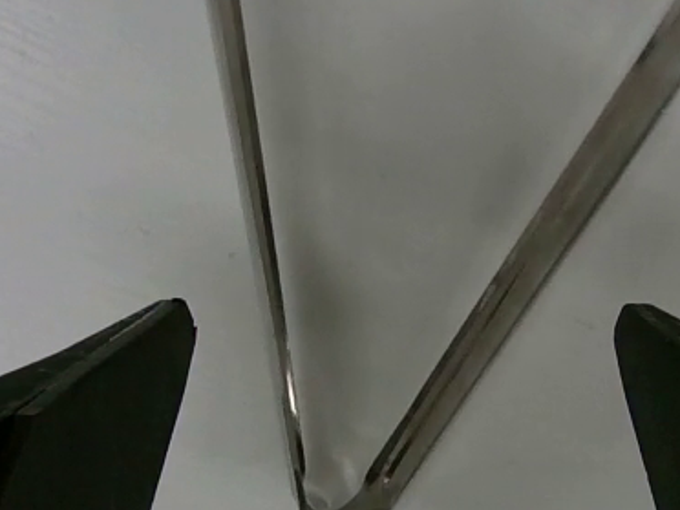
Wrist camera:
Depth estimate for the surface at (x=170, y=485), please. Reply in plain English.
Answer: Roughly 23.4 cm from the viewpoint.
What is the depth value of the surface at (x=112, y=403)? Reply in plain English.
Answer: I'd estimate 11.8 cm.
Length of the straight line joining the surface at (x=0, y=119) and the surface at (x=170, y=485)? Reply in plain English.
Answer: That's roughly 12.3 cm.
Camera-wise, the surface at (x=326, y=450) or the surface at (x=0, y=119), which is closer? Reply in plain English.
Answer: The surface at (x=0, y=119) is in front.
The surface at (x=50, y=172) is how far from the camera? Reply in plain English.
Answer: 18.0 cm, roughly.
What is the depth value of the surface at (x=379, y=125)? Reply in plain English.
Answer: I'd say 17.4 cm.
Please report the distance between the lens and the surface at (x=169, y=150). Reply in plain English.
Answer: Its depth is about 17.7 cm.
I'd like to know the distance between the surface at (x=326, y=450) and the surface at (x=50, y=172). Reply in plain English.
Answer: Just about 11.5 cm.
